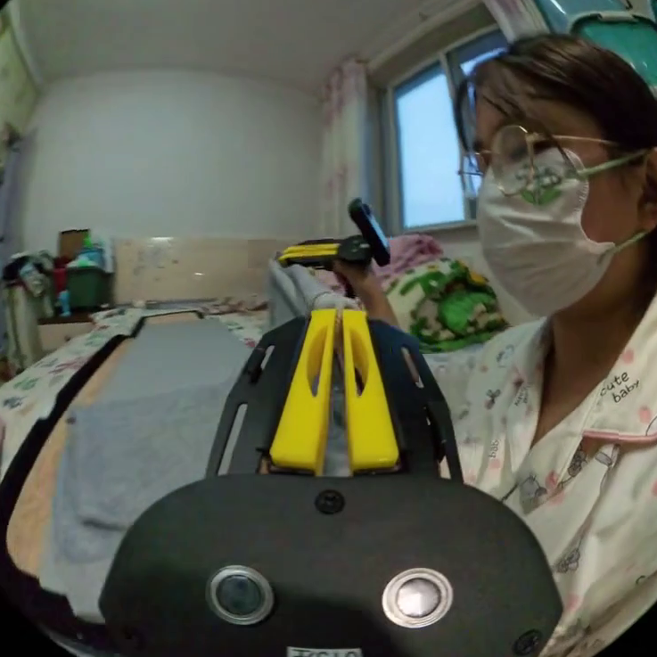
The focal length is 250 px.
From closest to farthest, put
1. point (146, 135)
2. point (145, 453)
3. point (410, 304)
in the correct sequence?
1. point (145, 453)
2. point (410, 304)
3. point (146, 135)

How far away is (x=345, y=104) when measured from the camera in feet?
7.322

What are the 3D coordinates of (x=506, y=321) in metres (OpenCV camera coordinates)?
(1.193, -0.026, 1.432)

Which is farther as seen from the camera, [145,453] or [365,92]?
[365,92]

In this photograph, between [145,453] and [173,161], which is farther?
[173,161]

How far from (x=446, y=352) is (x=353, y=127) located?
2585mm

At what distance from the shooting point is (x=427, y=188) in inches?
84.64

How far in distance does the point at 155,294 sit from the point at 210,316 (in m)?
1.133

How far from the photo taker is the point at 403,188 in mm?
2432

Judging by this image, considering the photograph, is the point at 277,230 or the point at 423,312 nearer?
the point at 423,312

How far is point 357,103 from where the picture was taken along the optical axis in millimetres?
2074

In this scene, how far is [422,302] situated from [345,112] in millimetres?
2663

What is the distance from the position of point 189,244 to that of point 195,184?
75.8cm

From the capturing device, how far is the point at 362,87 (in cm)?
202.4

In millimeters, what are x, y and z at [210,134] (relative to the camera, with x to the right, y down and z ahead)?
(-1518, -2390, 2359)

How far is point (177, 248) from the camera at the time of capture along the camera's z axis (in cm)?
252.7

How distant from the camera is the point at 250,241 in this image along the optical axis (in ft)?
9.503

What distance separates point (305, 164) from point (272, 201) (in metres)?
0.725

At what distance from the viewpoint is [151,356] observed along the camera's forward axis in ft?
3.132

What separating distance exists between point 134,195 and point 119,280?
1.012 metres

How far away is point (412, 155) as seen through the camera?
2203mm

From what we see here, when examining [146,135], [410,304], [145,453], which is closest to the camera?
[145,453]

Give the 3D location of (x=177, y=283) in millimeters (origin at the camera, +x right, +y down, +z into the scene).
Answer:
(-1735, -480, 2566)
